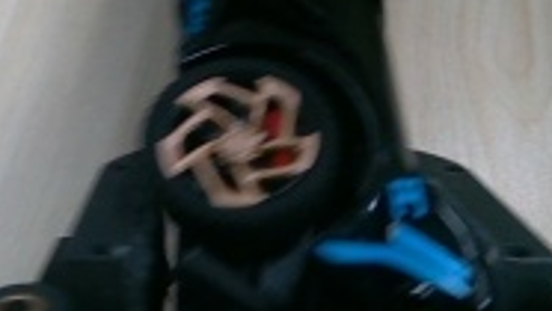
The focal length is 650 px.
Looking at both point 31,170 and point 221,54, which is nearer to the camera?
point 221,54

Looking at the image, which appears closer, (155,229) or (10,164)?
(155,229)

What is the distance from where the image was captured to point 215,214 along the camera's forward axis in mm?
75

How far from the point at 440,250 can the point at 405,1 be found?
0.115 m

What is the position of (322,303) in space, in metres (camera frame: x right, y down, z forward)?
(0.005, 0.017, 0.075)

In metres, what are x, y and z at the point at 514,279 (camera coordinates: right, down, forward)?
(0.025, 0.013, 0.070)

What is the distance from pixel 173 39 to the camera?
159 mm

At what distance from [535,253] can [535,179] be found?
3.34 inches

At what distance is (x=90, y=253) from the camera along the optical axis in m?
0.070

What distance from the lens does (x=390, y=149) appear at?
0.085 m

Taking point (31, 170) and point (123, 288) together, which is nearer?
point (123, 288)

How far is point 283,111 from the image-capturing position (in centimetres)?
8.2

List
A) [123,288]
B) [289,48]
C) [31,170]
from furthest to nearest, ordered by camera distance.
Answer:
[31,170] > [289,48] > [123,288]

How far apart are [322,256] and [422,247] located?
11 mm

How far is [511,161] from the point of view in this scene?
0.152 meters

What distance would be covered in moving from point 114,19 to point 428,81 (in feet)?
0.262

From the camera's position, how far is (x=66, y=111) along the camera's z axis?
14.5 cm

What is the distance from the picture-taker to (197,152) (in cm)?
7.9

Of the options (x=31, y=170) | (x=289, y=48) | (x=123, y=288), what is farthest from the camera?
(x=31, y=170)

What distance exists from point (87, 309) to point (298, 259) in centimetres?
2.5

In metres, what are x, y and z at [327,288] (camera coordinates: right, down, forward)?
(0.006, 0.015, 0.075)

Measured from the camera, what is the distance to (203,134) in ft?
0.266
